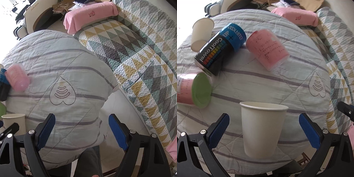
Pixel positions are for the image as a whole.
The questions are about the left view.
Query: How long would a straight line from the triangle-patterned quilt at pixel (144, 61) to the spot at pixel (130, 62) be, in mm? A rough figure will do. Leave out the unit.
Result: 143
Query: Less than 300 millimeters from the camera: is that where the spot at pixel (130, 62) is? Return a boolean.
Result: false
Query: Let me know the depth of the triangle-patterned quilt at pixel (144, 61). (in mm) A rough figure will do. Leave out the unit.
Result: 557
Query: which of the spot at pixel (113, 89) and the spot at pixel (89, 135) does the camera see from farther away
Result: spot at pixel (113, 89)
